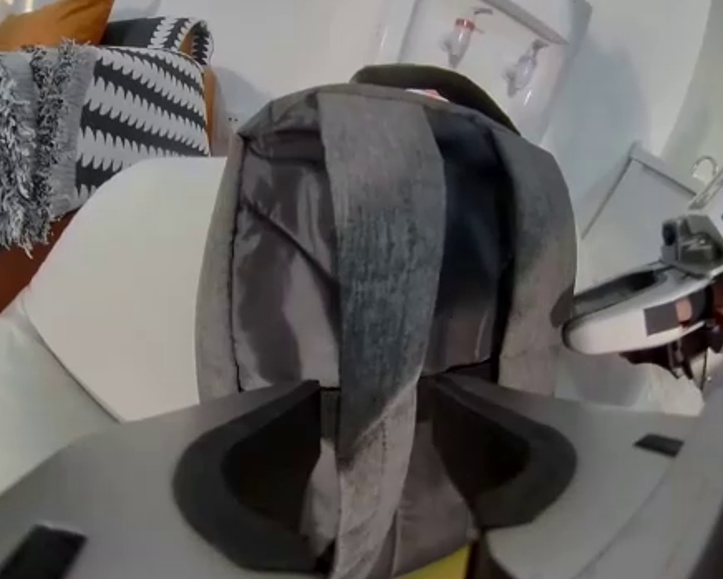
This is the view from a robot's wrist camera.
how much further is the spot at pixel [266, 53] than the spot at pixel [143, 171] from the cam
9.0 in
how much further is the spot at pixel [130, 254] than the spot at pixel [242, 171] from the cam
0.9 in
the depth at the spot at pixel [254, 262]?
5.1 in
